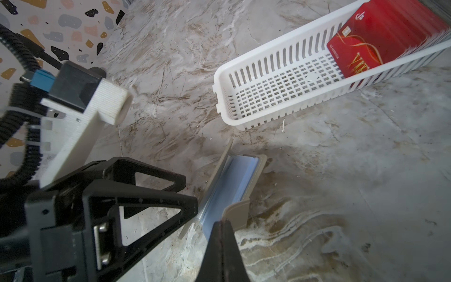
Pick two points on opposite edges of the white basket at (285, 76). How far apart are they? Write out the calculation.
Real span ≈ 10.2 cm
Edges: (314, 20), (341, 95)
Span in pixels = √((341 − 314)² + (95 − 20)²) = 80 px
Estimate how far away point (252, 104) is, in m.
0.252
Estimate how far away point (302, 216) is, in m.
0.178
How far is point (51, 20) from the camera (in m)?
0.462
